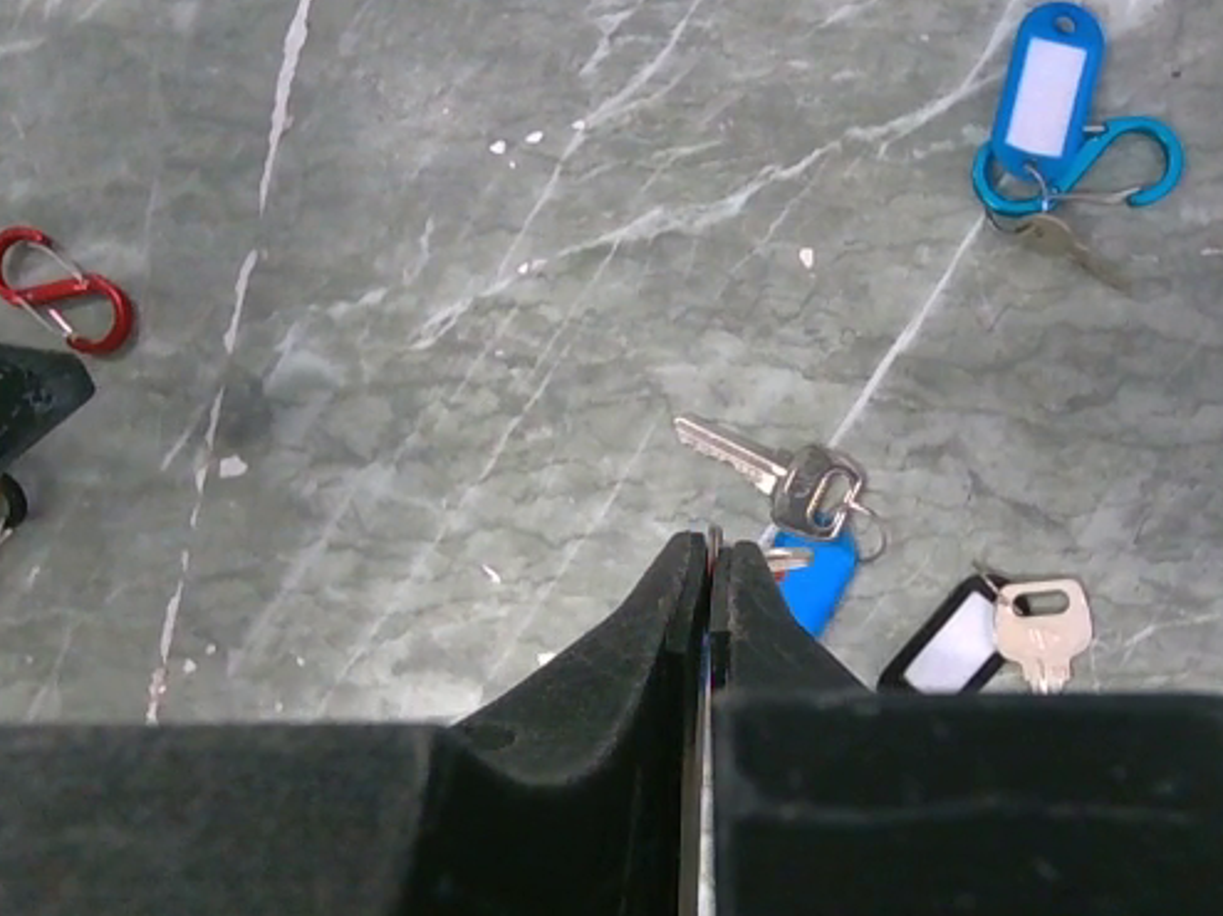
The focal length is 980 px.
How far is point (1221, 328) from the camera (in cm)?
24.5
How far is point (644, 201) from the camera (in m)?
0.27
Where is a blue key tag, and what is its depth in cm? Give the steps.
Location: (1058, 58)
Edge pixels: (1007, 80), (1091, 103)
Size in pixels = √((1091 - 1007)² + (103 - 80)²) = 87 px
Real size ≈ 2.2 cm
Depth = focal length · real size / size in pixels = 980 · 2.2 / 87 = 24.8 cm
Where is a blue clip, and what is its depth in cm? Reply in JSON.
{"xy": [1050, 189], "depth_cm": 24.4}
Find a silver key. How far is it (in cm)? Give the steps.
Location: (1041, 644)
Edge pixels: (996, 636), (1090, 636)
Size in pixels = 1090 - 996 = 94 px
Real size ≈ 2.4 cm
Depth = focal length · real size / size in pixels = 980 · 2.4 / 94 = 25.0 cm
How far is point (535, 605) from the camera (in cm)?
26.9
